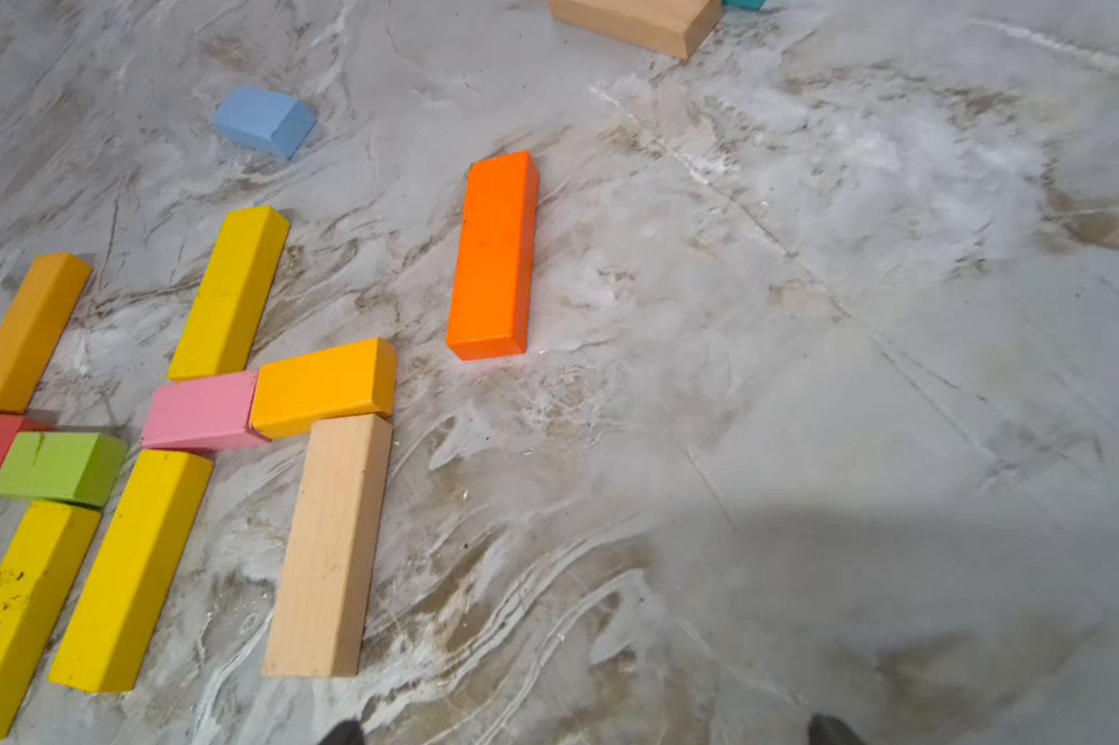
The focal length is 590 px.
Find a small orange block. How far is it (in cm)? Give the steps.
Location: (500, 201)
Edge pixels: (458, 253), (533, 259)
Span in the image = sqrt((533 - 458)^2 + (259 - 253)^2) = 75 px
Actual span ≈ 3.2 cm
Depth = focal length * actual span / span in the image = 590 * 3.2 / 75 = 25.2 cm
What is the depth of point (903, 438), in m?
0.18
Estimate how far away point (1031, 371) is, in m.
0.18
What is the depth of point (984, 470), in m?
0.17
